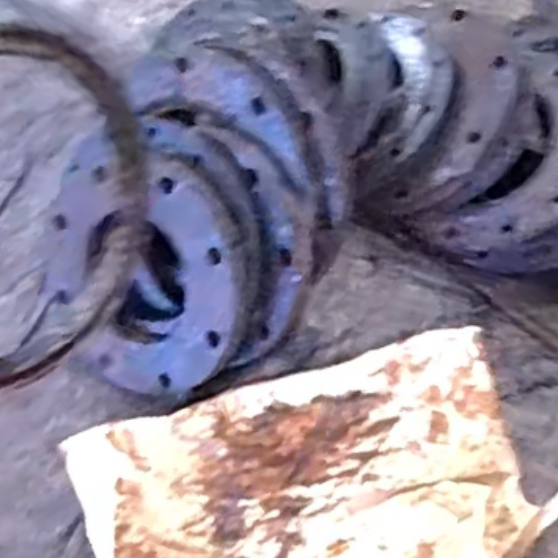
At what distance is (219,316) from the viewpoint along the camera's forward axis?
0.808 metres

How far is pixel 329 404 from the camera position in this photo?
2.816ft

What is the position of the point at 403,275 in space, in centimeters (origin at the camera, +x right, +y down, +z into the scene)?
(12.7, -0.3, 94.9)

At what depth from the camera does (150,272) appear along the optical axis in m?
0.862

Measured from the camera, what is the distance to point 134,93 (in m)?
0.844

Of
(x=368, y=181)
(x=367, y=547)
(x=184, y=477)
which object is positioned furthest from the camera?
(x=368, y=181)

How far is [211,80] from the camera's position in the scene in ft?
2.740

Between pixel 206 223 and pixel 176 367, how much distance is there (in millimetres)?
141

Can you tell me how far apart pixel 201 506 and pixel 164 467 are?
0.161 feet

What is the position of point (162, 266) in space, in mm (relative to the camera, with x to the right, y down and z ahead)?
(-110, -12, 864)

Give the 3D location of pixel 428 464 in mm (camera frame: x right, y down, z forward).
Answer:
(130, 161, 805)

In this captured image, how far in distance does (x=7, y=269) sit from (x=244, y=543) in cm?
38.4

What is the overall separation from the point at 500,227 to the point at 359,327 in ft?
0.576

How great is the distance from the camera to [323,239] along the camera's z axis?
839mm

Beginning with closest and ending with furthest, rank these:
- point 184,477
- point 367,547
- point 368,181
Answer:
point 367,547 → point 184,477 → point 368,181

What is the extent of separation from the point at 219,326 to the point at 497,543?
29.7cm

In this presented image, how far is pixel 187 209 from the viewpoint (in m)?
0.787

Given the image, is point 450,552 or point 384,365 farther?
point 384,365

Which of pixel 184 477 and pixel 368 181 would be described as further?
pixel 368 181

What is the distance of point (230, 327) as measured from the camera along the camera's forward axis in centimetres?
80.9

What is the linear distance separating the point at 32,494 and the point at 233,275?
0.288 meters

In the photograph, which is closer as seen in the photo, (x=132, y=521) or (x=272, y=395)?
(x=132, y=521)

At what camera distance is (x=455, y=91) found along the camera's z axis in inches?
37.07
